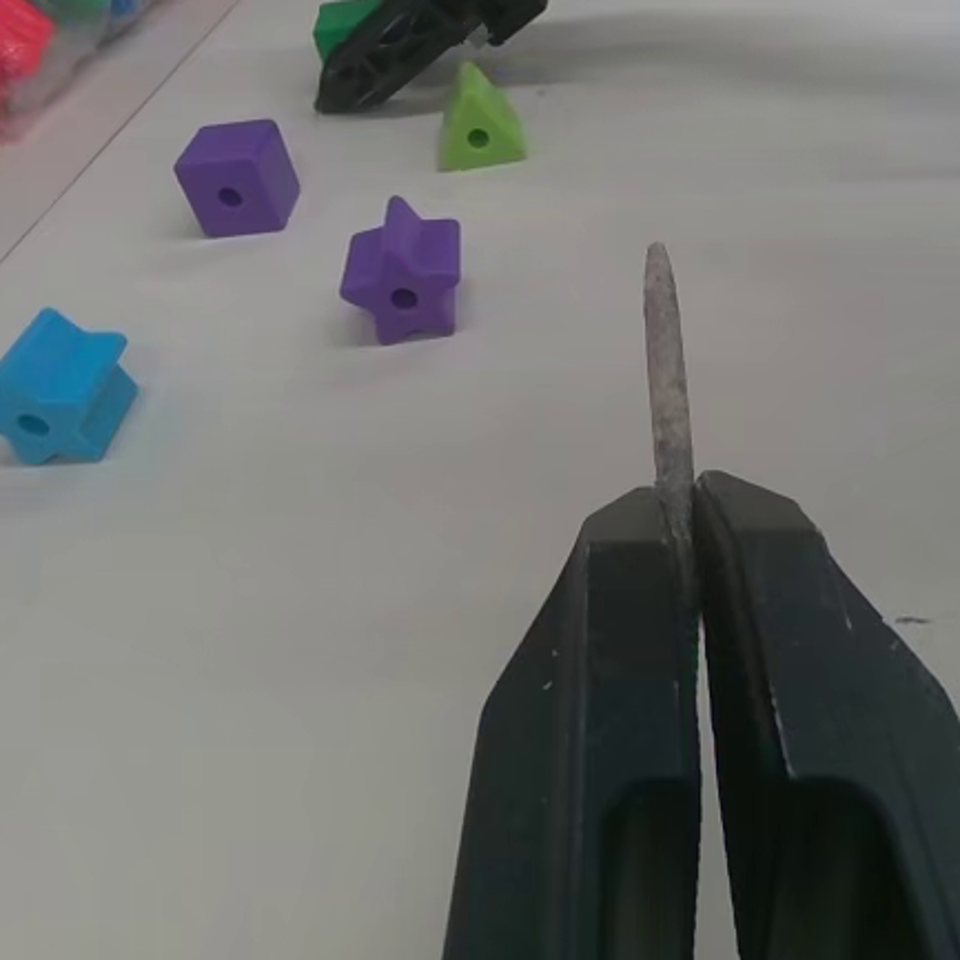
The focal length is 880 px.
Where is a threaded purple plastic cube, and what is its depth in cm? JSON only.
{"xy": [404, 264], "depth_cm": 23.8}
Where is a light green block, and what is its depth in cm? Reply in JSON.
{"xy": [482, 134], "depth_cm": 32.0}
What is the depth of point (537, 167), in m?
0.32
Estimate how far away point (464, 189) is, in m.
0.31
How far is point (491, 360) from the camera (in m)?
0.24
